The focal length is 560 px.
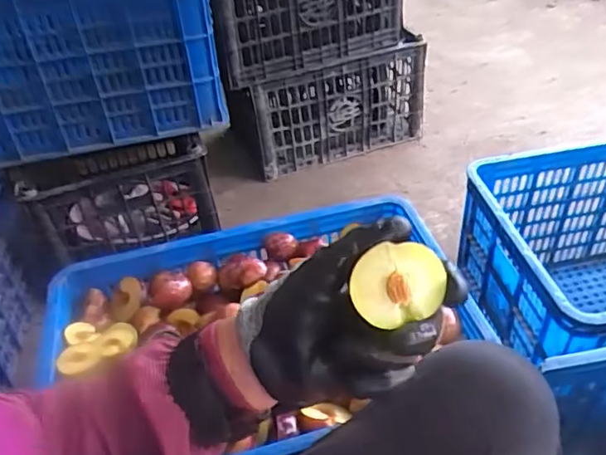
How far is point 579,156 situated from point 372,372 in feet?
2.637

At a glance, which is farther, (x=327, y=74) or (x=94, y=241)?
(x=327, y=74)

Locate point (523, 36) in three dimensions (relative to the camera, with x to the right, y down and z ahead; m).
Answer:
(0.608, -0.525, 1.528)

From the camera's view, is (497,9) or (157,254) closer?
(157,254)

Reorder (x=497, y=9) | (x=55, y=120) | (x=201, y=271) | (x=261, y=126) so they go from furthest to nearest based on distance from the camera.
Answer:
1. (x=497, y=9)
2. (x=261, y=126)
3. (x=55, y=120)
4. (x=201, y=271)

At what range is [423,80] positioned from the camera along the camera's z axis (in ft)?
4.970

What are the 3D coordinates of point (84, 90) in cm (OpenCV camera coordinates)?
(-37.4, -23.3, 97.6)

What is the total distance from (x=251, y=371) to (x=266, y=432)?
29.8 cm

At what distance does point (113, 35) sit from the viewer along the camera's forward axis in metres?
0.929

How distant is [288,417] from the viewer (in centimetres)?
63.9

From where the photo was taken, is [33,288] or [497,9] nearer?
[33,288]

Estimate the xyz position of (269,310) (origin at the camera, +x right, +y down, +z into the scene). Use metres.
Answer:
(-0.020, 0.050, 0.337)

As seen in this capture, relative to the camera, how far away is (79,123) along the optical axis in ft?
3.356

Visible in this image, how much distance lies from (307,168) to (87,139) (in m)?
0.623

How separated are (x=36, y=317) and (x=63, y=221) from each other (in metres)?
0.227

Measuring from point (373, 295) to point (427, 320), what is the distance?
1.28 inches

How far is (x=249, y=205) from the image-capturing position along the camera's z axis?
1.504 metres

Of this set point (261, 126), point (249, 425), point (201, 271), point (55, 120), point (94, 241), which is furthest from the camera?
point (261, 126)

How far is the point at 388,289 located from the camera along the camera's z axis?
0.312 m

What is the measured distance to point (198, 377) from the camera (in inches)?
13.70

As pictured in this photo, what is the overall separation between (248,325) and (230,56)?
1003 mm

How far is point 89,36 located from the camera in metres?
0.921

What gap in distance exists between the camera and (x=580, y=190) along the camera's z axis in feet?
3.301
